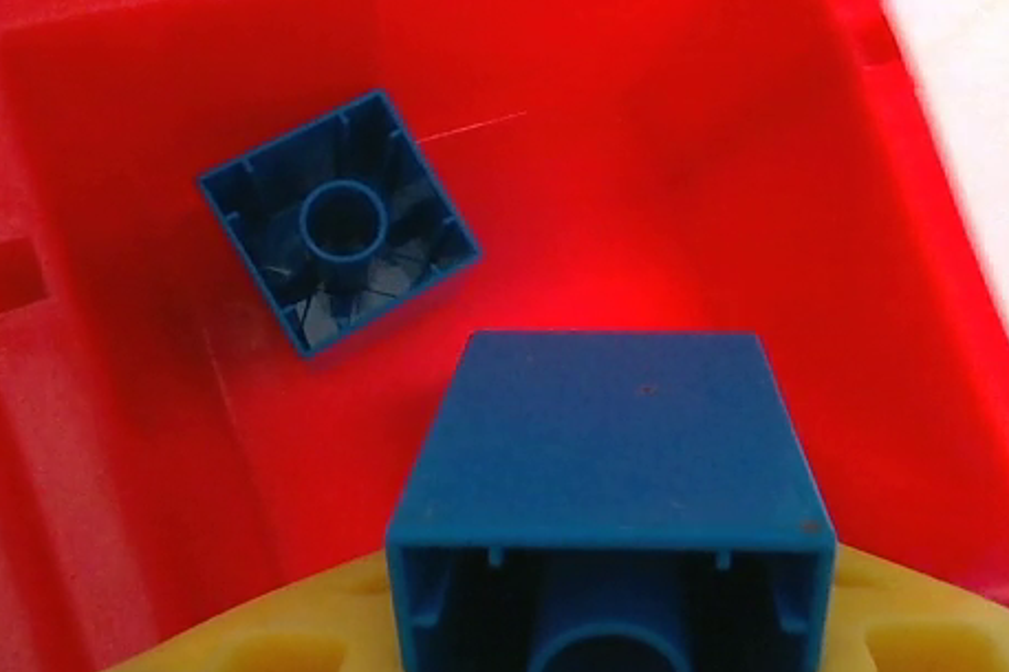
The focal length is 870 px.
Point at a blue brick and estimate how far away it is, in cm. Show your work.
Position in the image: (613, 545)
Edges: (388, 562), (831, 562)
Size in pixels = 831 - 388 = 443 px
Physical size ≈ 3.2 cm
Distance from the camera = focal length × physical size / size in pixels = 870 × 3.2 / 443 = 6.3 cm
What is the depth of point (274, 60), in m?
0.12
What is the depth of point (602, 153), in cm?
18.9
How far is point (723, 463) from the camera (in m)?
0.07
